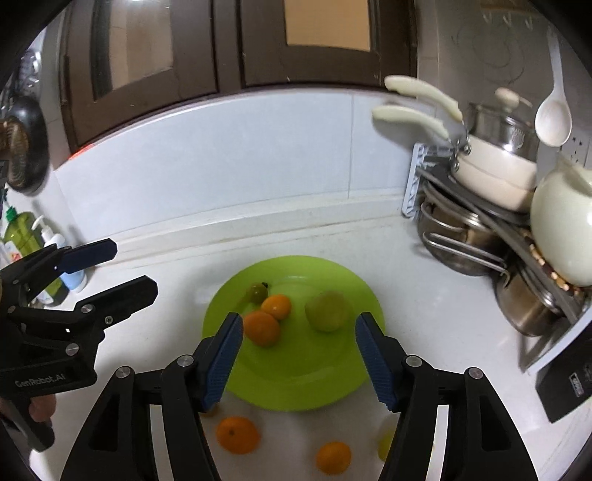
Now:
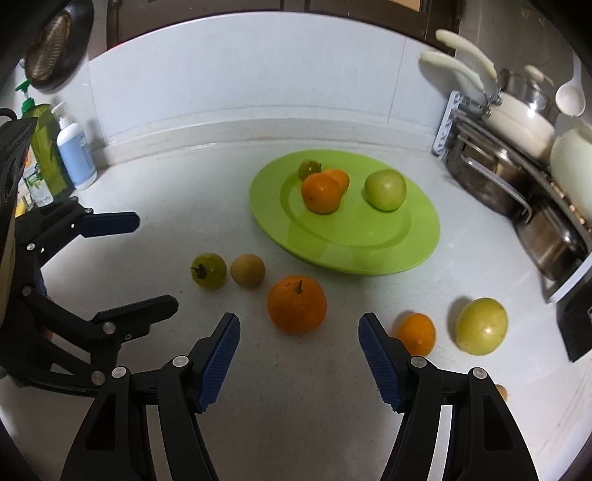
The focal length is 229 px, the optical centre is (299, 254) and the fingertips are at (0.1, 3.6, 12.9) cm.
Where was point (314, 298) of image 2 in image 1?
[242, 444]
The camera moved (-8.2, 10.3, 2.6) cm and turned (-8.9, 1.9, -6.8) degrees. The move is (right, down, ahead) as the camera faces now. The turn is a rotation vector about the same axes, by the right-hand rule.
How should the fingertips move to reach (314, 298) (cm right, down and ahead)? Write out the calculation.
Match in image 1: (242, 444)
Lens distortion: too large to triangulate
Depth by eye ≈ 14.5 cm
Right of the camera = (x − centre x) × depth ÷ focal length = (314 − 299) × 14.5 ÷ 229 = 0.9 cm
Down from the camera = (y − centre y) × depth ÷ focal length = (298 − 254) × 14.5 ÷ 229 = 2.8 cm
From the fingertips = (right, down, depth) − fingertips = (0.9, 2.8, 14.5) − (0.1, 3.6, 12.9) = (0.8, -0.8, 1.6) cm
If I closed now, would that point be between the fingertips? no
